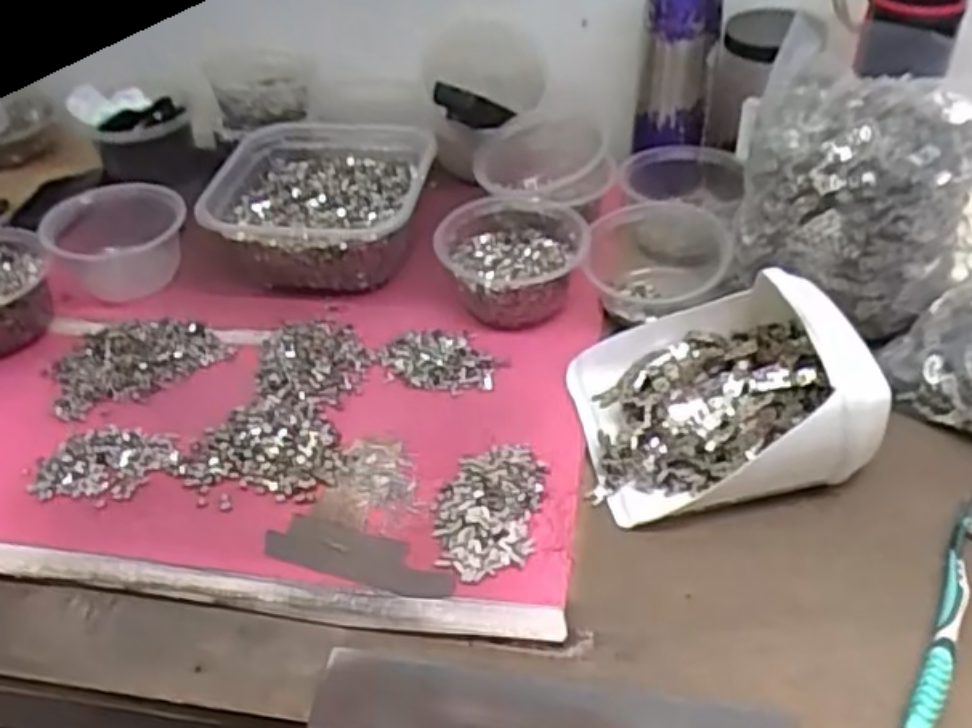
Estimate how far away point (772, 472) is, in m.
0.559
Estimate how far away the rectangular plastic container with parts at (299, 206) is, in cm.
78.2
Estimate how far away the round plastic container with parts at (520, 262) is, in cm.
71.9
